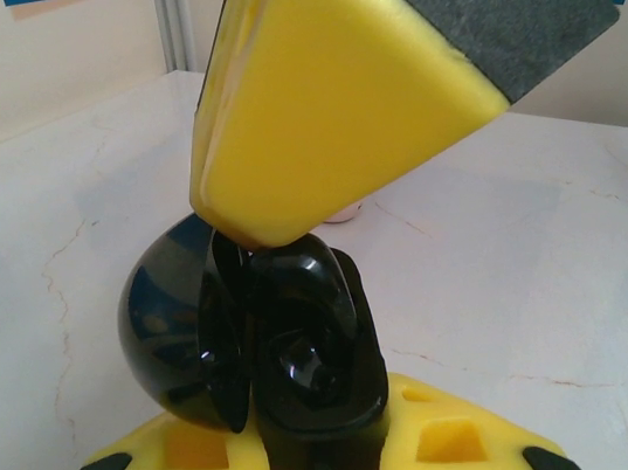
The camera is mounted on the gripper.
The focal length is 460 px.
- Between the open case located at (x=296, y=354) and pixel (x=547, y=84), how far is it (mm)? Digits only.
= 669
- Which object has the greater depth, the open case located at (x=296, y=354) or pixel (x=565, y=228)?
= pixel (x=565, y=228)
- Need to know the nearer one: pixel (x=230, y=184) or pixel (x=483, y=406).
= pixel (x=230, y=184)
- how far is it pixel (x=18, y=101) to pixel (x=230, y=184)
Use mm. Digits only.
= 645
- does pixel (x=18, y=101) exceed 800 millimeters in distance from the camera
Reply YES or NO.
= NO.
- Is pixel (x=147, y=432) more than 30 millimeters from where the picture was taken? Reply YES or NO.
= YES.
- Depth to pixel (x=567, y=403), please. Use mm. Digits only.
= 237
